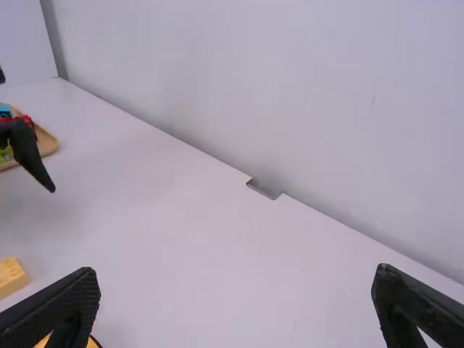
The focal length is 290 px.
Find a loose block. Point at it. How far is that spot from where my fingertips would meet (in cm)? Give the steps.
Where the fingertips would meet: at (234, 281), depth ≈ 9.5 cm
Loose block: at (11, 275), depth ≈ 31.2 cm
Ahead = object depth - fingertip depth = 31.2 - 9.5 = 21.7 cm
Right of the fingertips ≈ -24.6 cm
Down from the fingertips ≈ 7.4 cm
Total distance = sqrt(ahead^2 + right^2 + down^2) = sqrt(21.7^2 + (-24.6)^2 + 7.4^2) = 33.6 cm
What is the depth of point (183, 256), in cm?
38.0
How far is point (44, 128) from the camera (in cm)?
60.4
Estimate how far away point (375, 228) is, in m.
0.46
